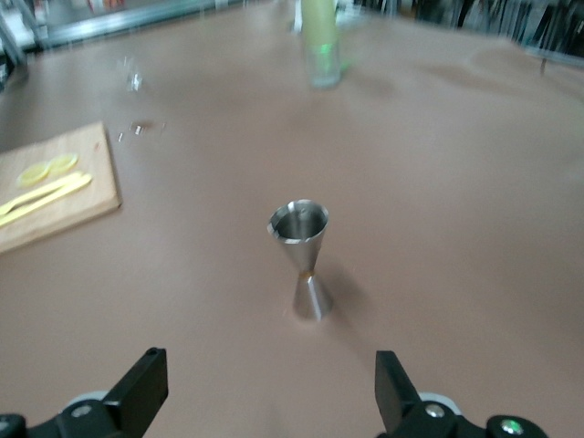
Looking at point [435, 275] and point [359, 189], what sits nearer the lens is point [435, 275].
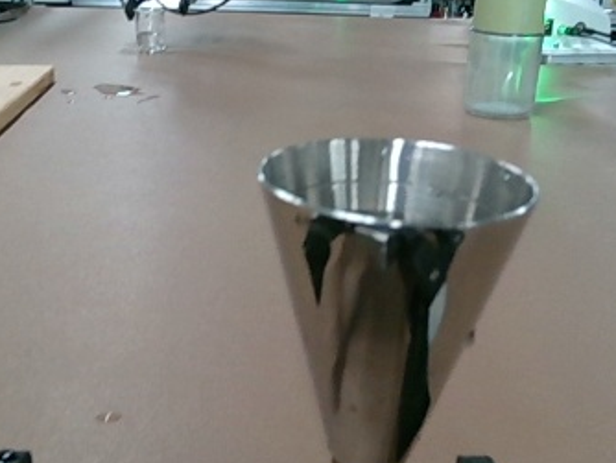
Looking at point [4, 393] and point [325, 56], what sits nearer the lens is point [4, 393].
